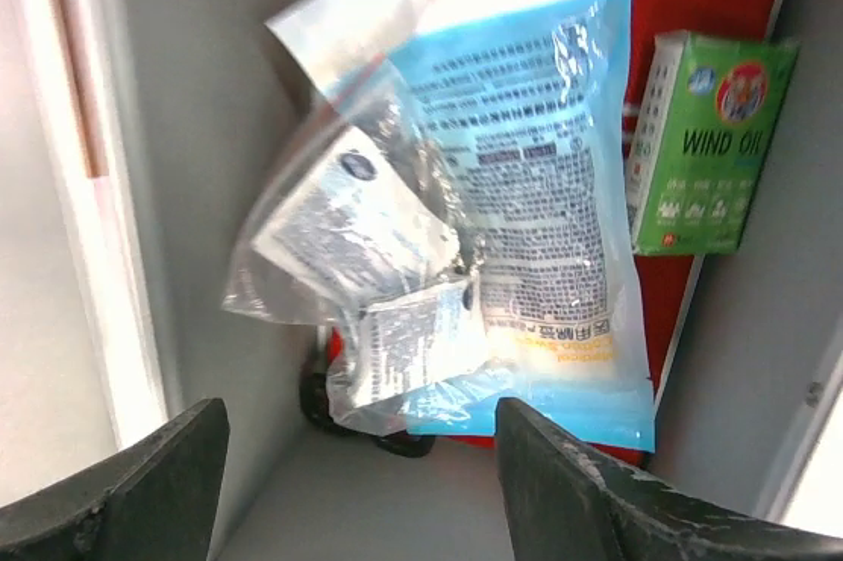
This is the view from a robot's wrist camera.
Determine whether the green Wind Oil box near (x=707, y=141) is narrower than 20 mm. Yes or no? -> No
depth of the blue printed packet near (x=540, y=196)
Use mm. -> 170 mm
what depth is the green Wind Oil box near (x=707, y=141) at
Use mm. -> 158 mm
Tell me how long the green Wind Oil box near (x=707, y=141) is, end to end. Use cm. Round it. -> 6 cm
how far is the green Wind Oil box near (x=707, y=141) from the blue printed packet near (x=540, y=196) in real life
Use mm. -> 45 mm
